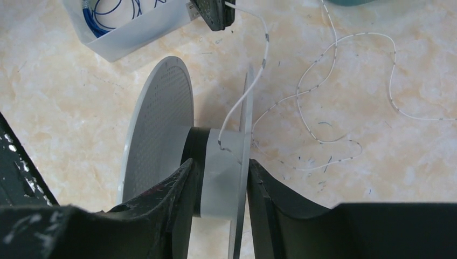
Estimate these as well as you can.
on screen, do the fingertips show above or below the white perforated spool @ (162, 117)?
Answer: The fingertips appear below the white perforated spool @ (162, 117) in the photo.
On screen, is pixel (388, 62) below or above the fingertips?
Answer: Pixel (388, 62) appears above the fingertips in the photo.
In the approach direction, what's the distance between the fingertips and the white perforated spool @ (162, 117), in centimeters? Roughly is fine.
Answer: Estimated 4 cm.
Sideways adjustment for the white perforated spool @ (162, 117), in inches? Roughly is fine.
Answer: Around 2 in to the left.
